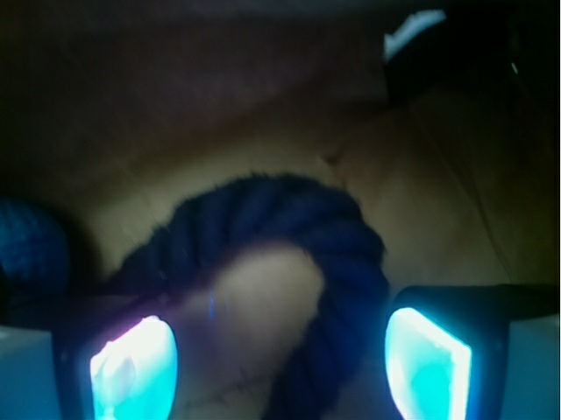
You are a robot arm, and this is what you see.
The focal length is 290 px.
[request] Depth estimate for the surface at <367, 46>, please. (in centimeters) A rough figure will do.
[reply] 9 centimeters
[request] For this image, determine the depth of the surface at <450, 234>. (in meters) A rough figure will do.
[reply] 0.09 meters
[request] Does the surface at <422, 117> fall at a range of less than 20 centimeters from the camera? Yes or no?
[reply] Yes
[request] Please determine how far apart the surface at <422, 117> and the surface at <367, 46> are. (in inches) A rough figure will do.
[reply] 1 inch
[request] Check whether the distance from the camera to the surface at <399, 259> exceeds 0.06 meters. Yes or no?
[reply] Yes
